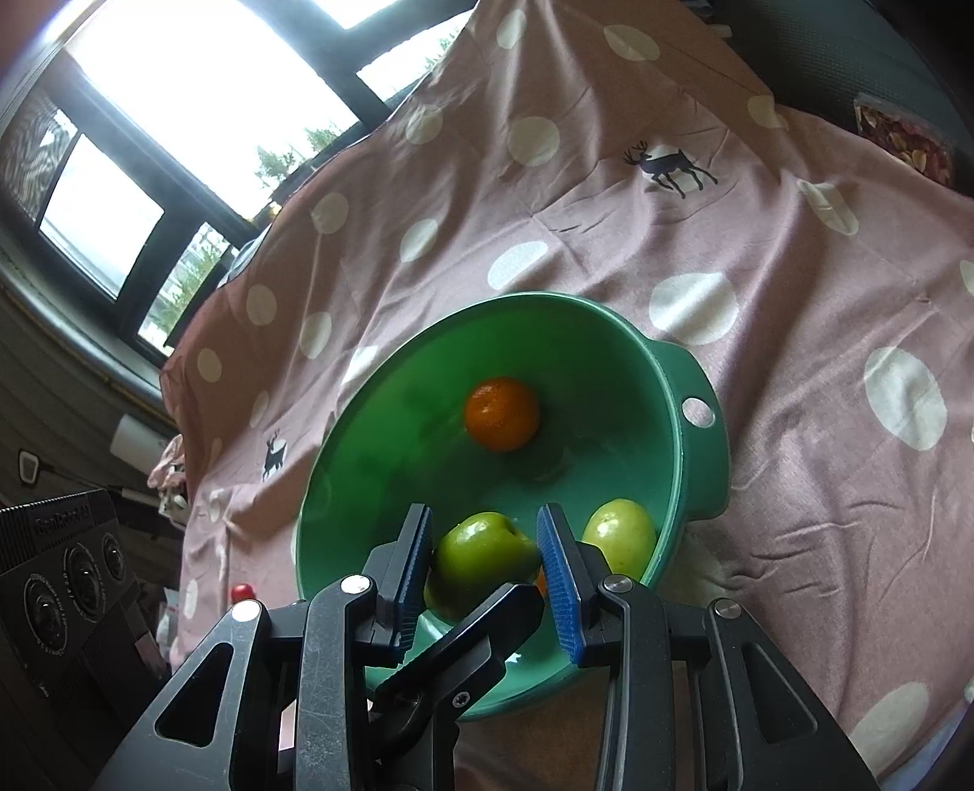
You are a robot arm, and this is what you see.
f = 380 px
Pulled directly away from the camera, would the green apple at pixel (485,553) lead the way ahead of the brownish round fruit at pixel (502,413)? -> No.
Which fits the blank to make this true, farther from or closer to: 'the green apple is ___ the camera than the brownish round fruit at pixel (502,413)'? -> Closer to.
